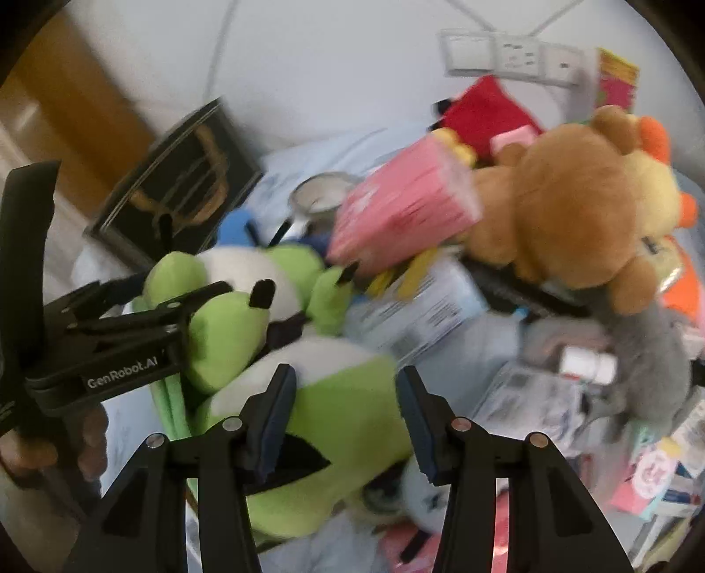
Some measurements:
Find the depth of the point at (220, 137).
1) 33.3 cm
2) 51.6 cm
1)
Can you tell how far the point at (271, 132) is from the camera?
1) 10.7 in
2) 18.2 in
2)
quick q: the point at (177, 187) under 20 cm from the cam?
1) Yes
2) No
2)
